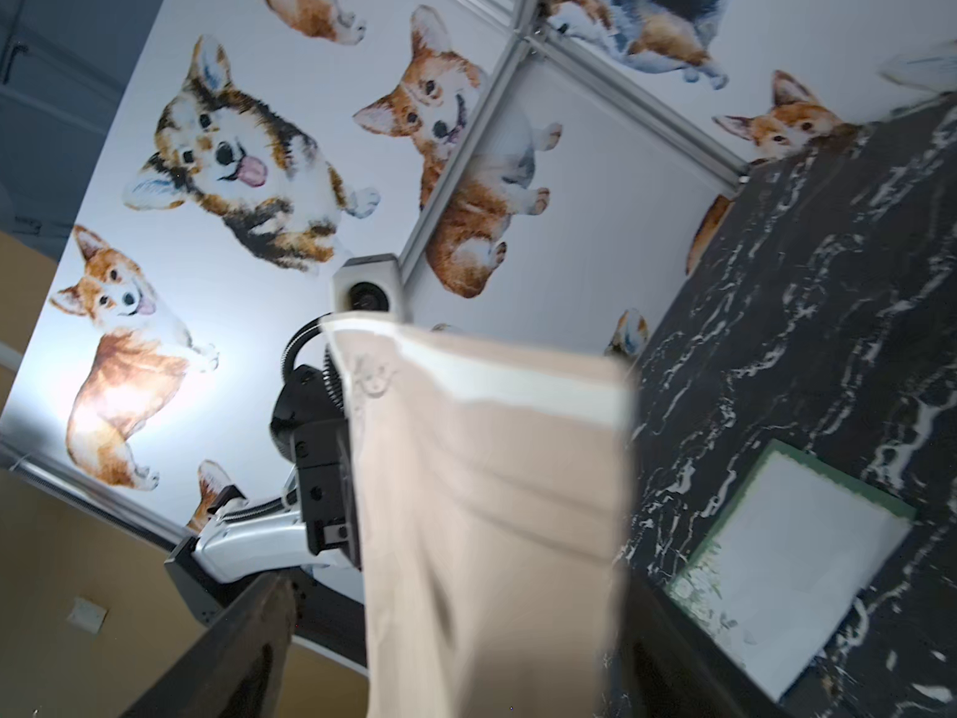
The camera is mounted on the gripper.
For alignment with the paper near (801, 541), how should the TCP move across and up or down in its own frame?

right: 25.9cm and down: 17.1cm

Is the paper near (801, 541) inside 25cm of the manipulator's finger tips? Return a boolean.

false

